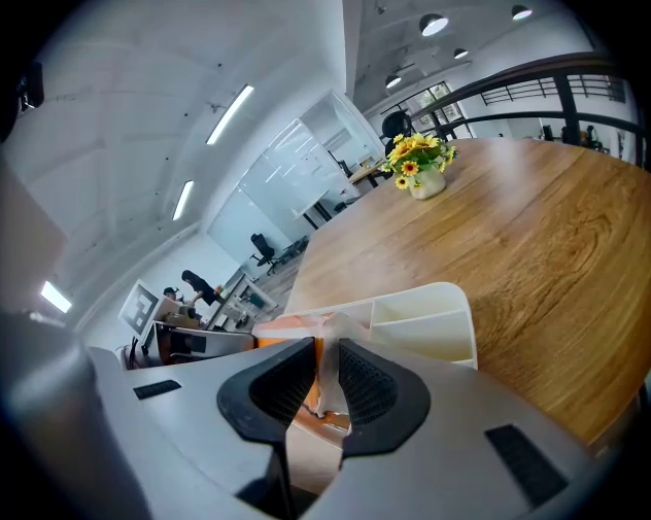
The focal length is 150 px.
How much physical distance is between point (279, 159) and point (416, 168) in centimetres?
352.6

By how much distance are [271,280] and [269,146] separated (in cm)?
311.2

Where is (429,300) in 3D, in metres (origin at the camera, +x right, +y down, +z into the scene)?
(0.080, 0.031, 0.105)

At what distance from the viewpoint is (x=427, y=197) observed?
14.43 inches

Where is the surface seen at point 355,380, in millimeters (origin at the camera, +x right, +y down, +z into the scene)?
(18, 74, 80)

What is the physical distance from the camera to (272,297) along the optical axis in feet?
9.41

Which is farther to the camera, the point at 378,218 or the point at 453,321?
the point at 378,218

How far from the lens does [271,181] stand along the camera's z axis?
321.9 cm

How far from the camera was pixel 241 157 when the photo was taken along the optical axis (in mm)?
2903

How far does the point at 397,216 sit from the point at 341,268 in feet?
0.72

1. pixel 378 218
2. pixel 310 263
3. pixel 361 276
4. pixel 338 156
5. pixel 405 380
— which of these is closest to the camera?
pixel 405 380

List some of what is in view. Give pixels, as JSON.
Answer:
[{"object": "packet", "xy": [286, 330]}]

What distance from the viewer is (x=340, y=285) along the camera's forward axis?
0.37 metres

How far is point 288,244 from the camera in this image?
404.1 centimetres

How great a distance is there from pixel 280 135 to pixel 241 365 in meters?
3.84

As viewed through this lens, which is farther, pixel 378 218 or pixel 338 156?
pixel 338 156

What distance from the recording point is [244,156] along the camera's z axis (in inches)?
113.99

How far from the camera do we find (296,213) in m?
3.27
